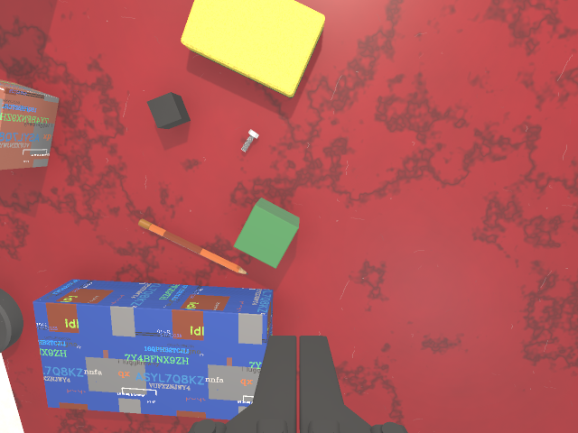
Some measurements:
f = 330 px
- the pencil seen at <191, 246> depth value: 0.366 meters.
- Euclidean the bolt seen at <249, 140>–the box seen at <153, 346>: 0.233 meters.
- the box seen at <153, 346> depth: 0.336 meters.
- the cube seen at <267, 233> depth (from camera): 0.317 meters.
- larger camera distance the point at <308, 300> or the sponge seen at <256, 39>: The point at <308, 300>.
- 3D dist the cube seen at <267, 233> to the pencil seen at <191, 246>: 0.102 meters.
